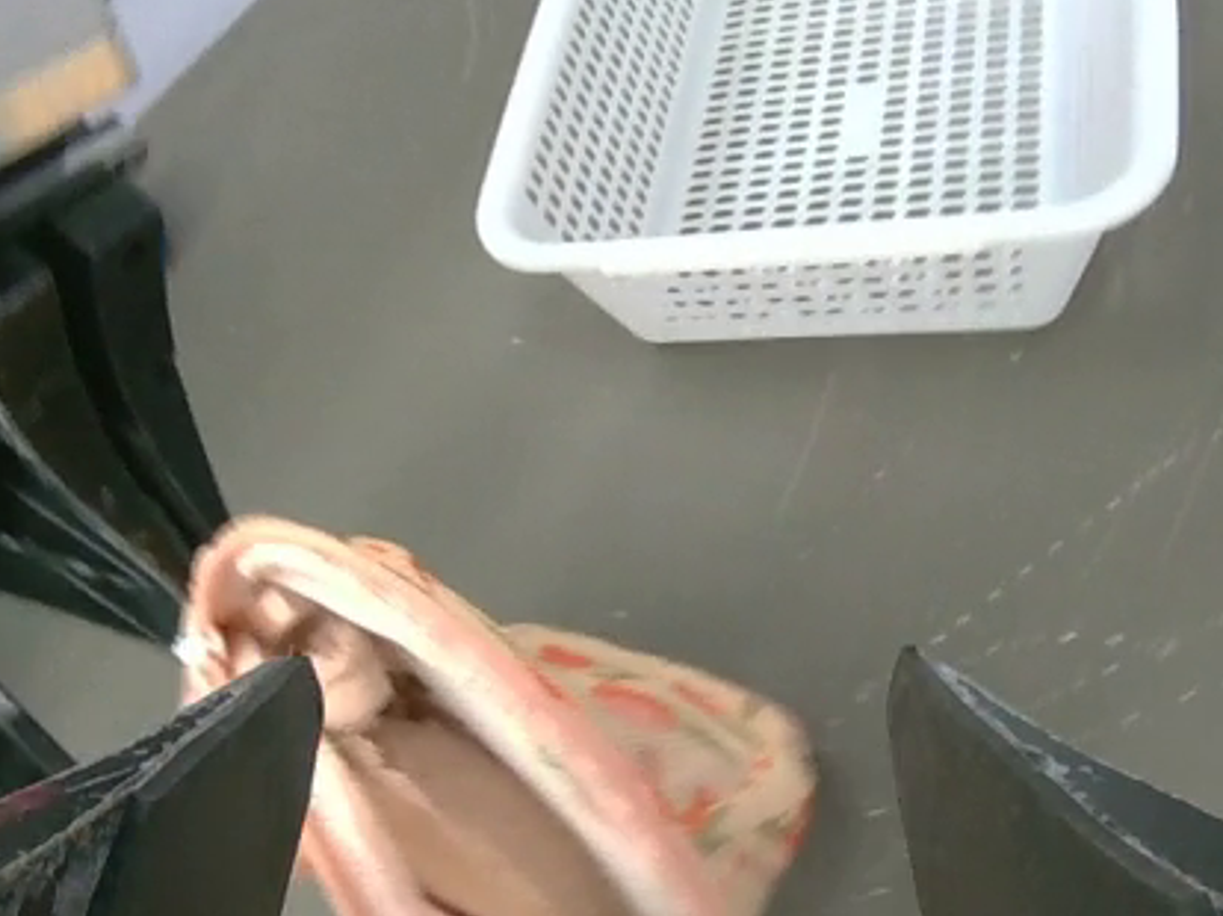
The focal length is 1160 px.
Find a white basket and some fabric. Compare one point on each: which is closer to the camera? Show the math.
White basket: pixel (846, 84), depth ~ 59.0 cm
Fabric: pixel (577, 870), depth ~ 21.4 cm
Compare the depths: 21.4 < 59.0
Answer: fabric
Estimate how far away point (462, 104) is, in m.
0.691
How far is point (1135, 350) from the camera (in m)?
0.471
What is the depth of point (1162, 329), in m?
0.472
